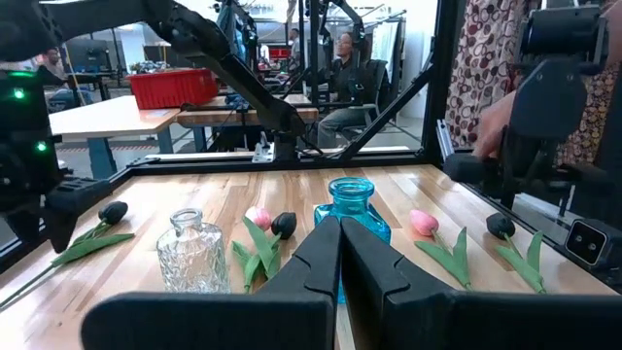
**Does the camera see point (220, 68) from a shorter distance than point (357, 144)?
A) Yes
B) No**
A

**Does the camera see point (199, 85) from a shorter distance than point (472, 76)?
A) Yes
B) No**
A

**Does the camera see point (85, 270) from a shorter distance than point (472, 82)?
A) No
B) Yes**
B

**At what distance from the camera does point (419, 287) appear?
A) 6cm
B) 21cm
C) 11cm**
A

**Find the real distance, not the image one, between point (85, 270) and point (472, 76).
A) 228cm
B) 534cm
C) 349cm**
C

